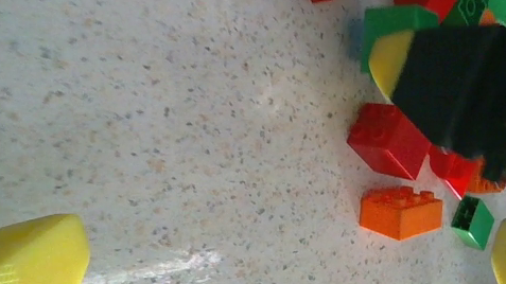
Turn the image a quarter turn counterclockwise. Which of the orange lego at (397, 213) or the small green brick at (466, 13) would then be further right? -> The orange lego.
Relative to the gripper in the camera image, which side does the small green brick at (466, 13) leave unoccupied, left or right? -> Left.
